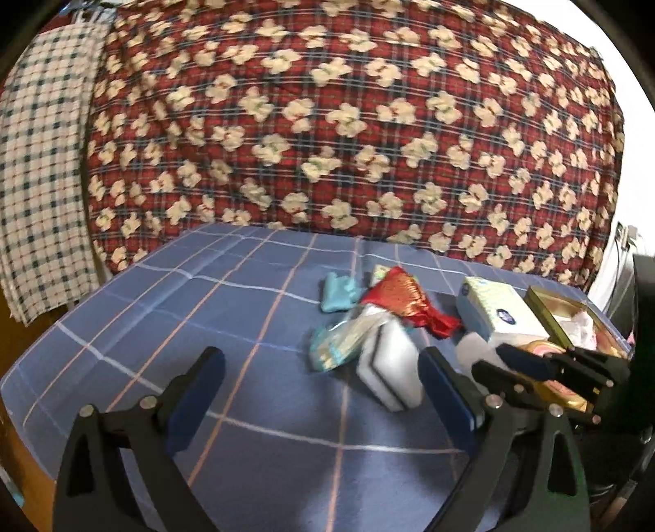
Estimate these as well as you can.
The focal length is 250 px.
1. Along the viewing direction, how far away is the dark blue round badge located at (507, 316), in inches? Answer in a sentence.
Along the camera's viewing axis, the dark blue round badge located at (507, 316) is 8.8 inches out.
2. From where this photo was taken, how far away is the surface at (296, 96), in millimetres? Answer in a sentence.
Looking through the camera, the surface at (296, 96) is about 397 millimetres away.
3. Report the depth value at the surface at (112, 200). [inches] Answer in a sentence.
The range from the camera to the surface at (112, 200) is 21.0 inches.
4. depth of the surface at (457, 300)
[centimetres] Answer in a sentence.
Measured from the camera, the surface at (457, 300) is 32.7 centimetres away.
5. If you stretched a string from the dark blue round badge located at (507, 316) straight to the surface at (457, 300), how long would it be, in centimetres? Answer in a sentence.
Taking depth into account, the dark blue round badge located at (507, 316) and the surface at (457, 300) are 10.5 centimetres apart.
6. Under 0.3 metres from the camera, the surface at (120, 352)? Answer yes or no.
yes
